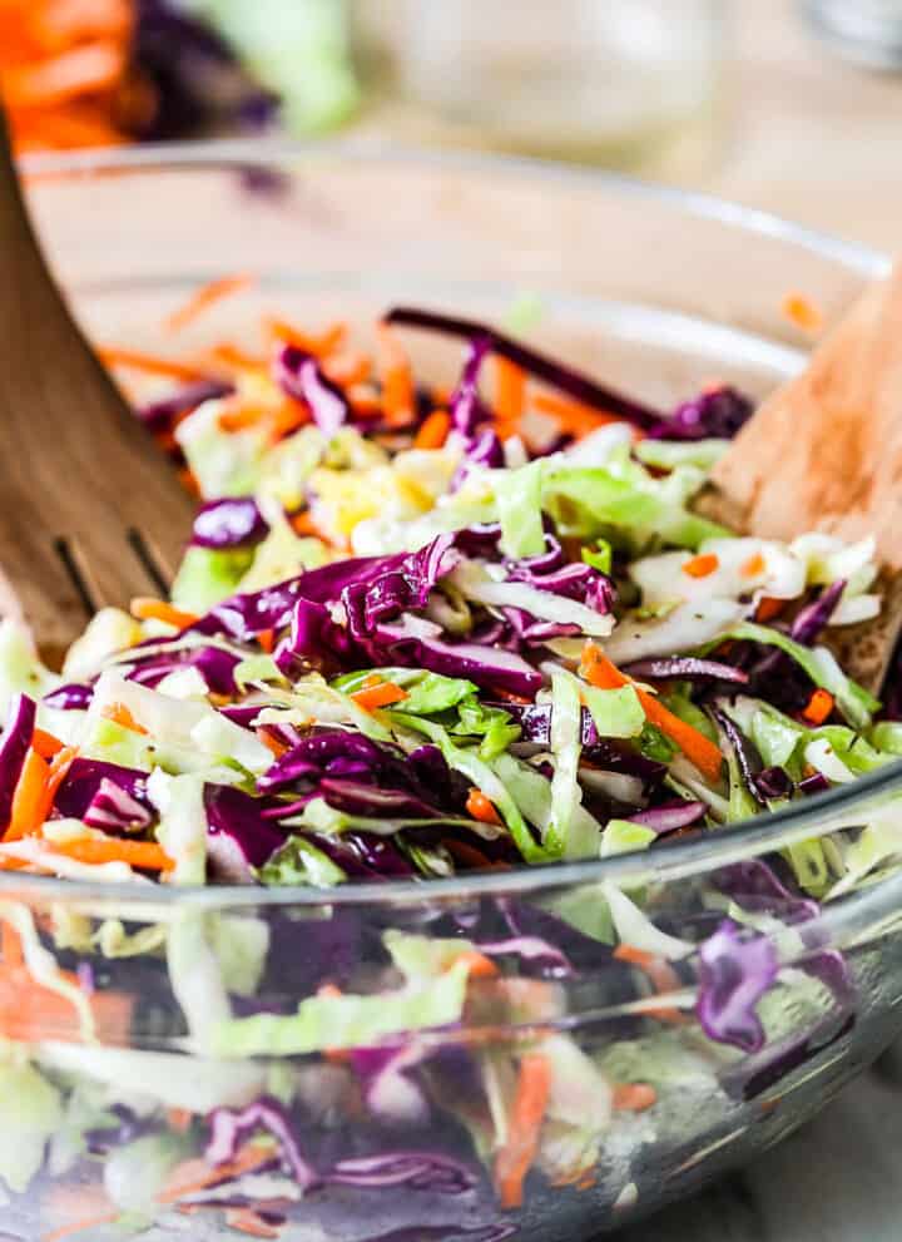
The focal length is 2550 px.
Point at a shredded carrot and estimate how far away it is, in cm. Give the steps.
Pixel: (523, 1129)
Opposite edges: (505, 1207), (540, 1054)
Apparent size = sqrt((540 - 505)^2 + (1207 - 1054)^2) = 157 px
Real size ≈ 3.7 cm
Depth = focal length * real size / apparent size = 2550 * 3.7 / 157 = 60.1 cm
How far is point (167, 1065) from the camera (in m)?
0.585
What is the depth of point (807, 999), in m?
0.623
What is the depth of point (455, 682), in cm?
68.8
